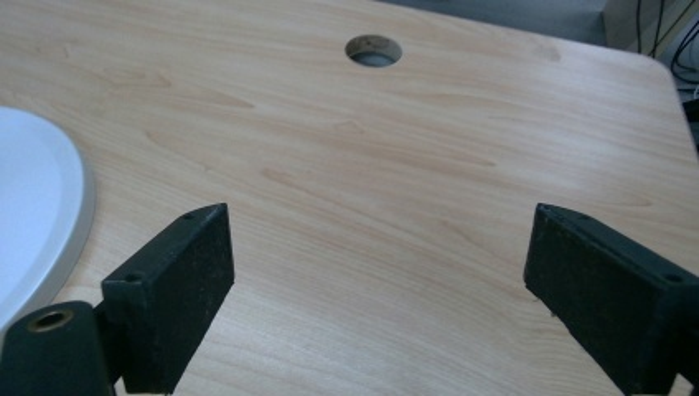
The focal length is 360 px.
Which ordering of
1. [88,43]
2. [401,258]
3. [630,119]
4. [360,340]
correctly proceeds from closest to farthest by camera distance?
[360,340]
[401,258]
[630,119]
[88,43]

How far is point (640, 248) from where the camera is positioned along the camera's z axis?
0.071m

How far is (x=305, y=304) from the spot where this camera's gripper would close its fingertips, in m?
0.089

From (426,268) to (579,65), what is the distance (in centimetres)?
25.1

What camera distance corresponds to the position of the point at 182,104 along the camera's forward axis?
0.264 metres

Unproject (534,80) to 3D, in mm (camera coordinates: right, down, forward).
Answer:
(155, -98, 296)

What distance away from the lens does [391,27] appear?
13.25 inches

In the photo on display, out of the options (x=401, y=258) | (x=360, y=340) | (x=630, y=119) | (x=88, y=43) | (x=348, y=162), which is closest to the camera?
(x=360, y=340)

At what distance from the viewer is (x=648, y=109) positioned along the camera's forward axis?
27.9cm

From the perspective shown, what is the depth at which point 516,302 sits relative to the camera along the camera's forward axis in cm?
18.5

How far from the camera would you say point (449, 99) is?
0.910ft

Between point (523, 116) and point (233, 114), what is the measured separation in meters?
0.216

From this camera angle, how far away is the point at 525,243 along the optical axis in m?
0.206

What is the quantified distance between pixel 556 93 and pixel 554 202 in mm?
114

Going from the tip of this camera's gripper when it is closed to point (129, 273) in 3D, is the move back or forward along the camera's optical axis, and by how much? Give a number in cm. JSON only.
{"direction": "back", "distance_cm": 4.9}

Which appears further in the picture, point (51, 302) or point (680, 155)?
point (680, 155)

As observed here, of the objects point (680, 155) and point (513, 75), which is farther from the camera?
point (513, 75)

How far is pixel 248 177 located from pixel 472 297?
0.149 meters

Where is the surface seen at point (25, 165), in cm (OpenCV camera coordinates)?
(-19.3, -1.9, 21.3)

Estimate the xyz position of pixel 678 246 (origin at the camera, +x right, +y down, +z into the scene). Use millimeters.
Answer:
(192, 29, 207)

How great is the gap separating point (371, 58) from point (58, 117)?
241 millimetres

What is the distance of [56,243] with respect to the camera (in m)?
0.185

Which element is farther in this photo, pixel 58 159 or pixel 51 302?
pixel 58 159

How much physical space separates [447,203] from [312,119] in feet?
0.370

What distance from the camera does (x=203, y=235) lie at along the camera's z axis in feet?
0.266

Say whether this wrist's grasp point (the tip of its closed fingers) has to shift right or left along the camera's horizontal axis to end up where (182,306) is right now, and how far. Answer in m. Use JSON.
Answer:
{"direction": "left", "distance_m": 0.042}

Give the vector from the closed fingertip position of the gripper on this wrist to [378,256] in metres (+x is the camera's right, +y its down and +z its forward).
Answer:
(0.007, 0.026, 0.085)
